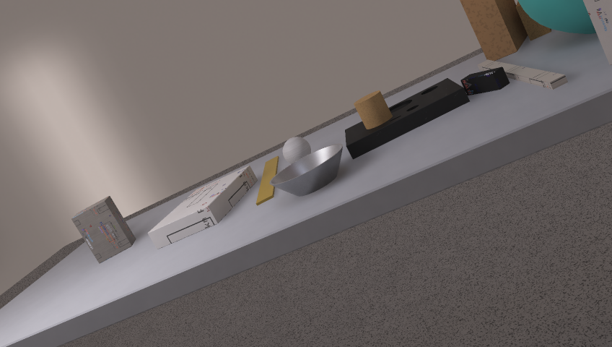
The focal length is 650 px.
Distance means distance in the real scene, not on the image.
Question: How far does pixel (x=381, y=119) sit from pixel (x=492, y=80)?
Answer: 14.8 cm

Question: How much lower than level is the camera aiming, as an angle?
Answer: 11°

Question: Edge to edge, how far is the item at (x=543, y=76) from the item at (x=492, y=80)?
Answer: 0.9 cm

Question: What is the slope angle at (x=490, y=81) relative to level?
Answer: 90°

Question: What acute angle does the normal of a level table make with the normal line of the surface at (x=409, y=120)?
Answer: 89°

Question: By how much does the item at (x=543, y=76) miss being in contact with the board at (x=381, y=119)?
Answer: 5.4 cm

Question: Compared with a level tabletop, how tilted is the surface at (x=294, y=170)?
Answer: 53°

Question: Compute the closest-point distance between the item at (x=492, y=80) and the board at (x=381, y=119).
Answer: 0.5 cm

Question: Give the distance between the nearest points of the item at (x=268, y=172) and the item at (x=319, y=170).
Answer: 4.1 cm

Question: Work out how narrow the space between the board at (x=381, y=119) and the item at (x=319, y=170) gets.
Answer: 1.7 cm

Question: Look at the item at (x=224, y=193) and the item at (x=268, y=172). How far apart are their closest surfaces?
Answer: 1.0 cm

